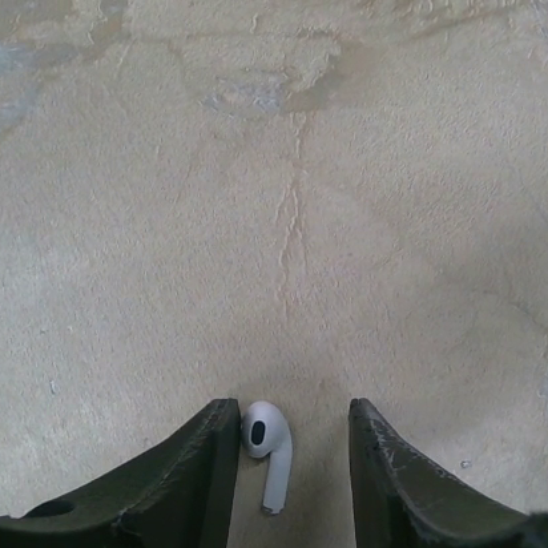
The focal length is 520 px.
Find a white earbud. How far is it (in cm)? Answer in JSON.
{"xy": [266, 435], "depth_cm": 15.2}
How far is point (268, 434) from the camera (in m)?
0.15
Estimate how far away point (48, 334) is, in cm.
14.8
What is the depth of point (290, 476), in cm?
15.5
